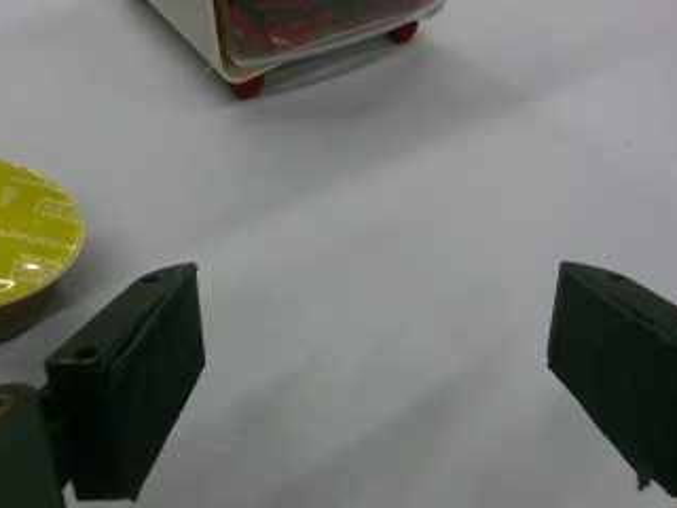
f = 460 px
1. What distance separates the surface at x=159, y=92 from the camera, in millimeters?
~206 millimeters
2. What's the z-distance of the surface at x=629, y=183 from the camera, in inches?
~7.2 inches
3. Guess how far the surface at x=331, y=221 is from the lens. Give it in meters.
~0.162 meters
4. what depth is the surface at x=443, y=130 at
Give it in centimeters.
~19.8 centimeters
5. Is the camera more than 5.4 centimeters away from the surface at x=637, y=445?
yes
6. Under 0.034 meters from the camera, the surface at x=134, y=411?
no
